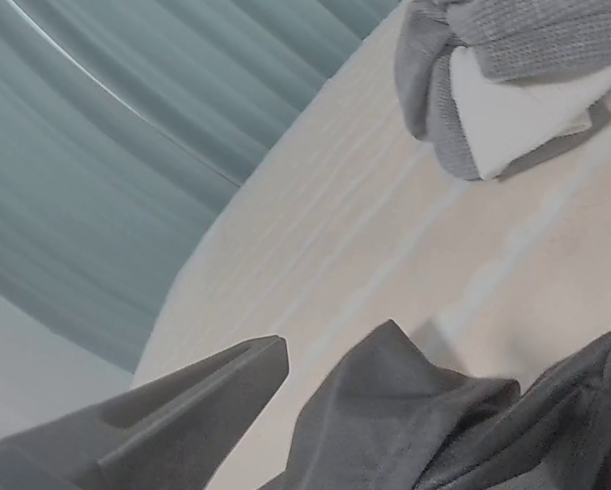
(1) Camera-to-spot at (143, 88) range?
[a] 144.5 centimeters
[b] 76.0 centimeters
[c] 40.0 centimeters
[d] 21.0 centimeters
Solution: [a] 144.5 centimeters
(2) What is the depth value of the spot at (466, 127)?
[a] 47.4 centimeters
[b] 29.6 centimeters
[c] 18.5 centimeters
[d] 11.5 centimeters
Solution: [c] 18.5 centimeters
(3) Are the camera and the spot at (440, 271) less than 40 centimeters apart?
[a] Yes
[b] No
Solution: [a] Yes
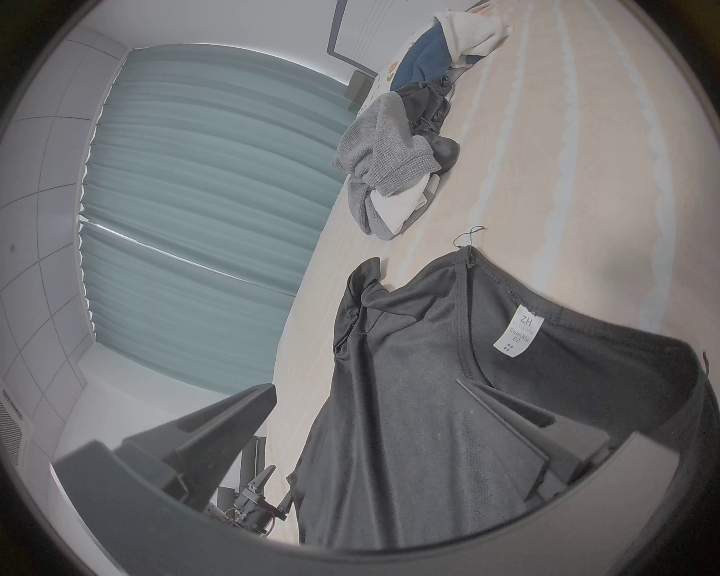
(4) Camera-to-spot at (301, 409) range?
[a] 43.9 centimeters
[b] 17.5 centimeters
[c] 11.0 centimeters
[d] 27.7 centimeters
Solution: [a] 43.9 centimeters
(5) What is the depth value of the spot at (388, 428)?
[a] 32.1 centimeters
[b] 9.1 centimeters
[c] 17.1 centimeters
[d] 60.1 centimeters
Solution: [c] 17.1 centimeters
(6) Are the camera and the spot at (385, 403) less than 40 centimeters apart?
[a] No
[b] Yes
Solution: [b] Yes
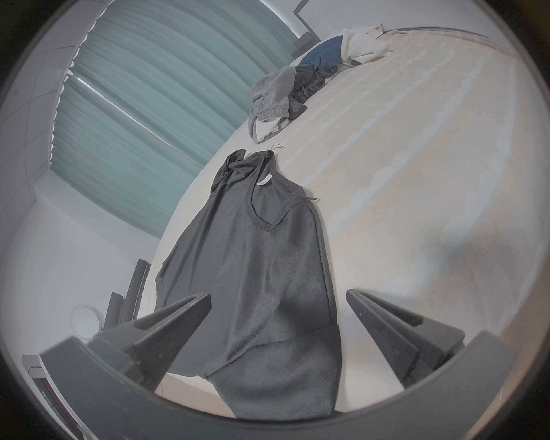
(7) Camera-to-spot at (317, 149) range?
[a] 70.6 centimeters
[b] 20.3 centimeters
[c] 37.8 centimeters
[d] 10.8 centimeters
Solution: [b] 20.3 centimeters
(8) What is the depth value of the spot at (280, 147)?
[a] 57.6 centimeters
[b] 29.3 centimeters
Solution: [b] 29.3 centimeters
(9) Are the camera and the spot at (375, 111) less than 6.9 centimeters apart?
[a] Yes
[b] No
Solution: [b] No
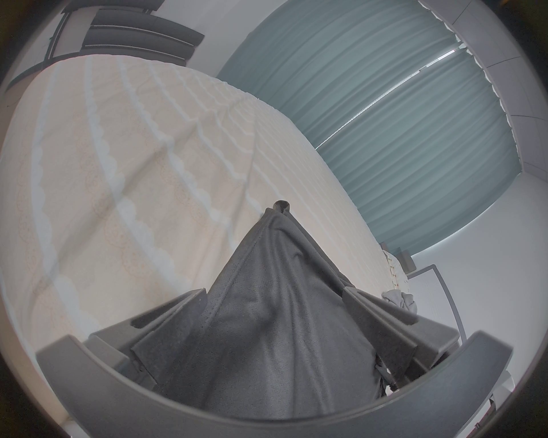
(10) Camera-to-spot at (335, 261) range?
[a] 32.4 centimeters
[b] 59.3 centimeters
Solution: [a] 32.4 centimeters
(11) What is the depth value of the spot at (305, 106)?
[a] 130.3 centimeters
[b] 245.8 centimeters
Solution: [a] 130.3 centimeters
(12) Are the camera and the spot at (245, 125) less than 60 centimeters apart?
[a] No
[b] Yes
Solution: [b] Yes
